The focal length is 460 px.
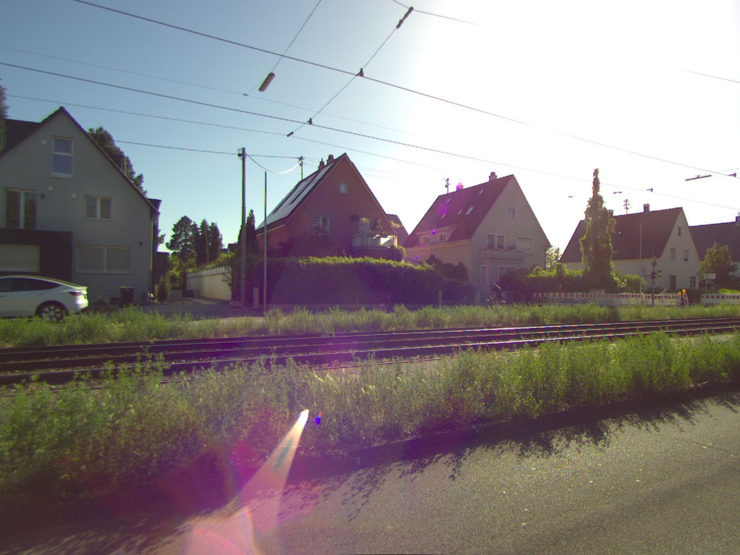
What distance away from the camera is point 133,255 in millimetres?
26706

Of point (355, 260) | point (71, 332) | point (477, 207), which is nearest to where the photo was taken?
point (71, 332)

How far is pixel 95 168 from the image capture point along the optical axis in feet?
85.1

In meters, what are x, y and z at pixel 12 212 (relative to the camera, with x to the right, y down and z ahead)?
(-20.65, -3.61, 27.77)

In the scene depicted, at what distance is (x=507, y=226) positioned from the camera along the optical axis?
4001 centimetres

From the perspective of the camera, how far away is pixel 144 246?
27.0 meters

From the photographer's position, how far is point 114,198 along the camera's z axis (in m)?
26.3

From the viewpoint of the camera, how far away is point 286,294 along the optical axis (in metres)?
24.9

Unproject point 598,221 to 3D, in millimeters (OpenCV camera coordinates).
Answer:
(18781, -4437, 36375)

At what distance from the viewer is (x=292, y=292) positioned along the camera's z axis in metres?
25.0

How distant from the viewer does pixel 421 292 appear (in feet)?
94.5

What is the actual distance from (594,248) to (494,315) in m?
24.5

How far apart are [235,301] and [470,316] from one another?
1545 cm

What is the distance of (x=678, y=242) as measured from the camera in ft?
174

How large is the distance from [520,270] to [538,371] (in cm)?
3003

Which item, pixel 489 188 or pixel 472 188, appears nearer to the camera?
pixel 489 188

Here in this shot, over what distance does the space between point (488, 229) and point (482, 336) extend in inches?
1084

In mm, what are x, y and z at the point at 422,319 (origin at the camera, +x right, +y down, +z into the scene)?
(1813, 1412, 15682)

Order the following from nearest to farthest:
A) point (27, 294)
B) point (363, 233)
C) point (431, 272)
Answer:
1. point (27, 294)
2. point (431, 272)
3. point (363, 233)

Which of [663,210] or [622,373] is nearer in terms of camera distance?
[622,373]

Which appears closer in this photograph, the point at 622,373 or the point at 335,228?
the point at 622,373

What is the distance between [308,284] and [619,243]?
4606 cm

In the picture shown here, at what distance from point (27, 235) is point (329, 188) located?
17082 millimetres
